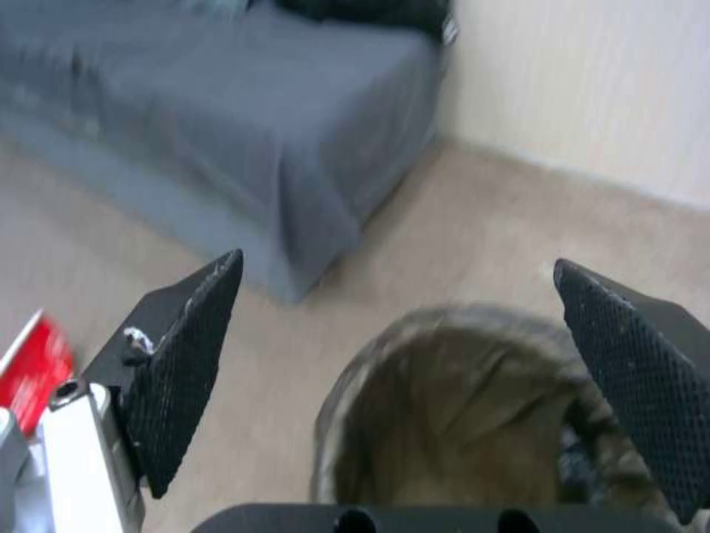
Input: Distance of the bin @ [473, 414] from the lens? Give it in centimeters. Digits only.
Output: 38.0
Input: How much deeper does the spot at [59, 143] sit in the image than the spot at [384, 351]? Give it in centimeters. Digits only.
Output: 64.0
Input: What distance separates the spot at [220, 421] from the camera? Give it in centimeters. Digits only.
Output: 56.3
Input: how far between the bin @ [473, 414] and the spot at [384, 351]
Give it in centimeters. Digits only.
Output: 13.2
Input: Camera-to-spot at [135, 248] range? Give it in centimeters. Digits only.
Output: 82.8
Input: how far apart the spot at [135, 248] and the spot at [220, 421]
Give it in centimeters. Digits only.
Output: 44.9
